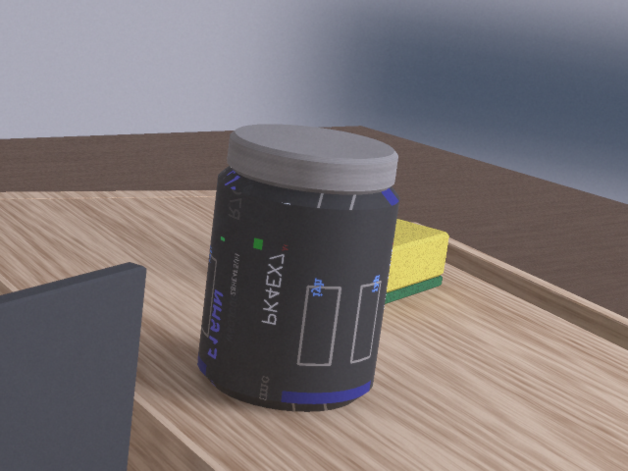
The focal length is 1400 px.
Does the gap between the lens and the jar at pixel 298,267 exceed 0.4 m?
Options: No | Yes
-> Yes
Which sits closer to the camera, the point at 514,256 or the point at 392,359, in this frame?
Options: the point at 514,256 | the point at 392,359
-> the point at 392,359
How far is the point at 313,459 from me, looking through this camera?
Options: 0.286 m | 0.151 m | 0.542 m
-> 0.542 m
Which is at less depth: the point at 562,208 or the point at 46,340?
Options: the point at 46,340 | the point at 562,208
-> the point at 46,340
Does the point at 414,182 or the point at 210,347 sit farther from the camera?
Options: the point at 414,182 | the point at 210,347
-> the point at 414,182
